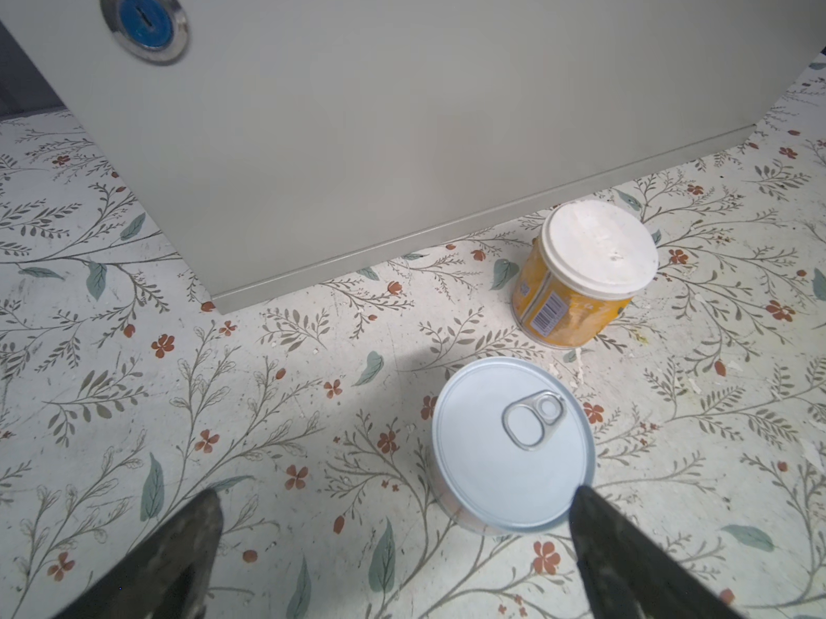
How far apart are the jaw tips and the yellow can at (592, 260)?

17.2 cm

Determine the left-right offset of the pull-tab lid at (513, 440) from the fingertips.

Right 5.8 cm

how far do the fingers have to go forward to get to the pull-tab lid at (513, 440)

5.9 cm

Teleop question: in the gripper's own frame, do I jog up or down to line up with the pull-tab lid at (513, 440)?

Down

